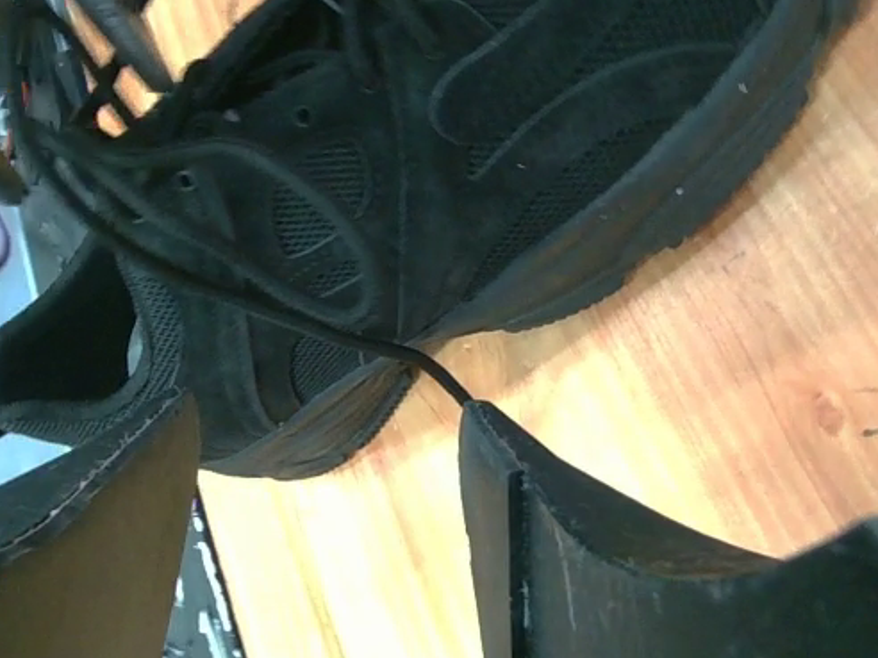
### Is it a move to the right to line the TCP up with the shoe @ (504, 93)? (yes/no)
Yes.

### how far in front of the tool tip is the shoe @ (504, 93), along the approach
Still 4.9 cm.

